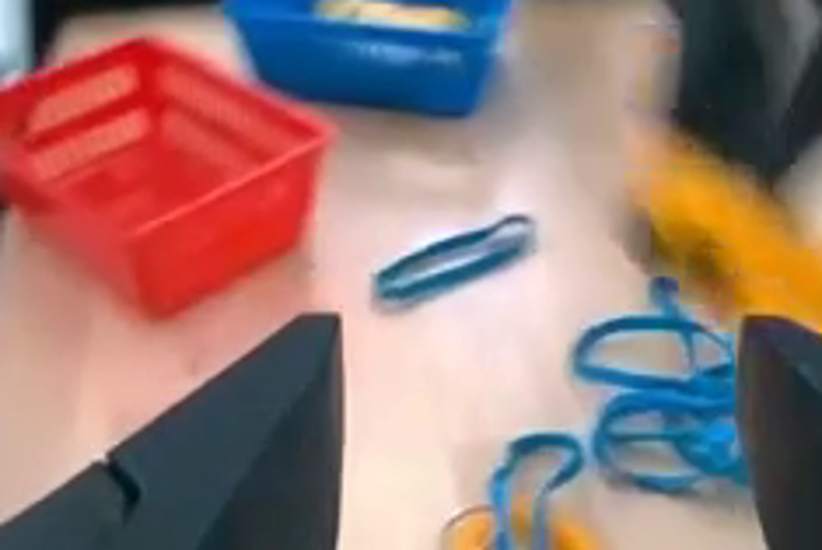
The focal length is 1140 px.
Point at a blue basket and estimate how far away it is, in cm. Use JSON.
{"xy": [379, 68], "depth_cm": 62.5}
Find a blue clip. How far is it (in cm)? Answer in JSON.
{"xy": [480, 250], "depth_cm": 53.2}
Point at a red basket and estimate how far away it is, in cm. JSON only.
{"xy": [155, 162], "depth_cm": 59.9}
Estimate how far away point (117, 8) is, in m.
0.76
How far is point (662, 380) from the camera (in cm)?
45.2
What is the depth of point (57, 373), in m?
0.47
